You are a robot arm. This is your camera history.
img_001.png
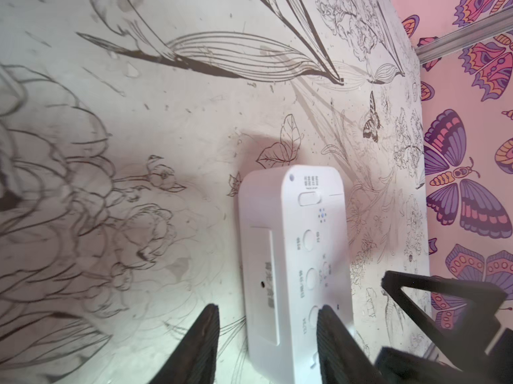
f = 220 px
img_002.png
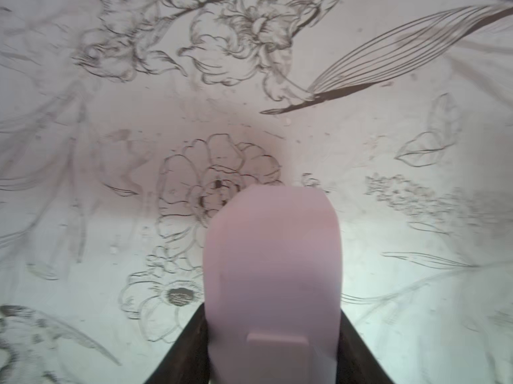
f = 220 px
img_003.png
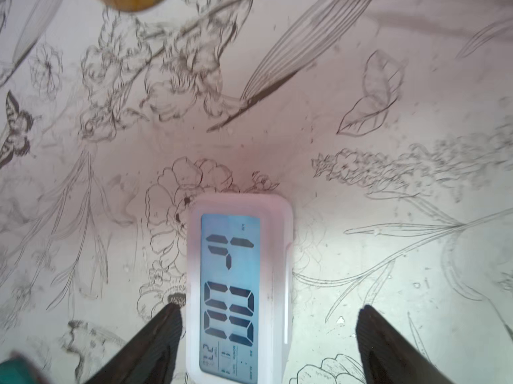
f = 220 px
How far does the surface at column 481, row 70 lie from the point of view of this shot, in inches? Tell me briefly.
That's 5.9in.
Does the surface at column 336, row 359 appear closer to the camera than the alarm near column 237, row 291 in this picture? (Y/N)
N
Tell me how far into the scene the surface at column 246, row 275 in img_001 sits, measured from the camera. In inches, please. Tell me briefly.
Estimated at 5.9in.
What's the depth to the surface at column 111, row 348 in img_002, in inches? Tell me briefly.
That's 7.7in.
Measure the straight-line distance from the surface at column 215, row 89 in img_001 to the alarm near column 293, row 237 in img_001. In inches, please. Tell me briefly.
My estimate is 4.2in.
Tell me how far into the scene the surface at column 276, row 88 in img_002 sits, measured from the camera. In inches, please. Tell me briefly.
7.3in.
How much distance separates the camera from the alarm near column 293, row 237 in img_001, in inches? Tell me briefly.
The alarm near column 293, row 237 in img_001 sits about 5.2in away.
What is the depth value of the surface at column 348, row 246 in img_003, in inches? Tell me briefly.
Estimated at 7.0in.
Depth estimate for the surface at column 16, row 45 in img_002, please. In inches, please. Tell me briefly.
Maybe 7.6in.
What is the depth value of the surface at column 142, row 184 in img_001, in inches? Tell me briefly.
Depth: 4.9in.
